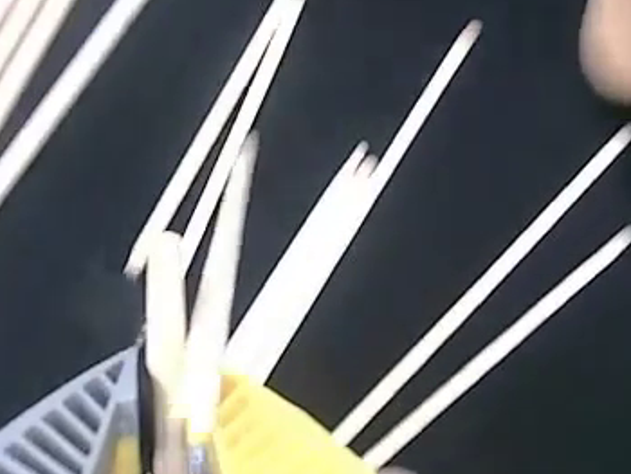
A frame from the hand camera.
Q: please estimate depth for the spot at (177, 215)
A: 27.9 cm.
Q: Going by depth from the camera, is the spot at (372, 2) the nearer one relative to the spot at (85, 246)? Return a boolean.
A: False
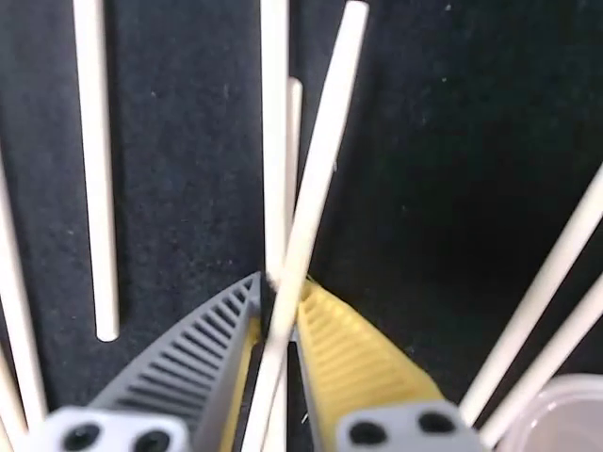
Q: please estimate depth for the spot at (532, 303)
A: 11.8 cm.
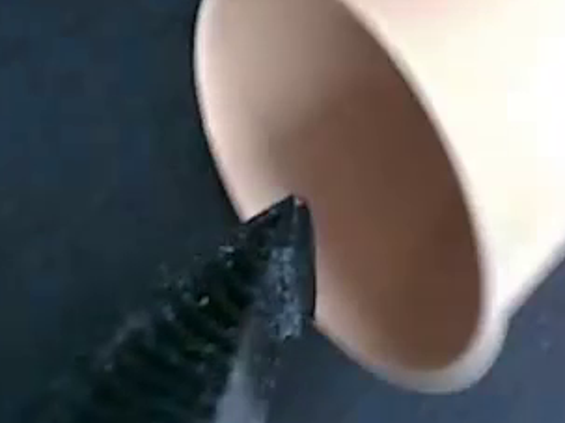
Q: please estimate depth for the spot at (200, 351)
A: 10.6 cm.
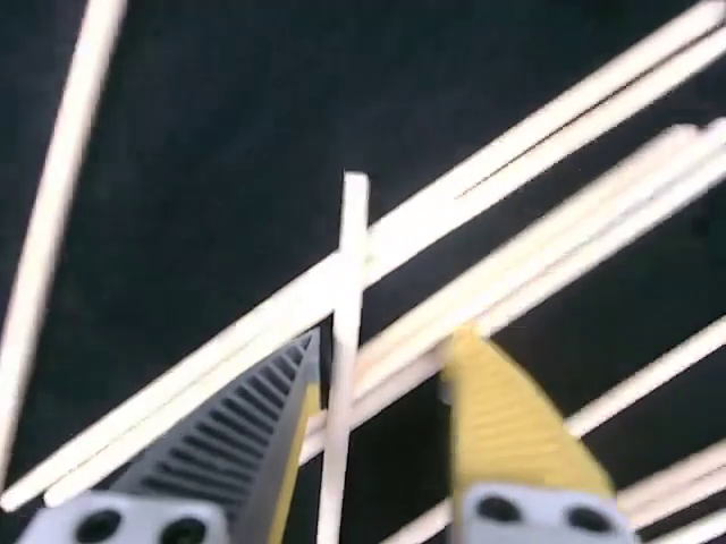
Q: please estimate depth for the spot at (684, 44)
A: 12.4 cm.
